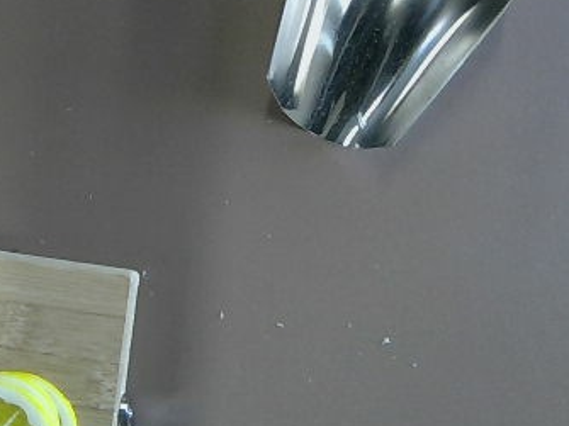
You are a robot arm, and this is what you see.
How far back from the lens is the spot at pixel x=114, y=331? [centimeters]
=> 37
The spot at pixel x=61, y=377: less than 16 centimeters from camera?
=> Nope
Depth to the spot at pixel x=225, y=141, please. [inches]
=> 15
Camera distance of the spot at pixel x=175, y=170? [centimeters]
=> 38
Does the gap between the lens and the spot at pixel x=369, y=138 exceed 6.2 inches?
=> Yep
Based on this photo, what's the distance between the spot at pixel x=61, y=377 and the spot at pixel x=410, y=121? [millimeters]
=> 202
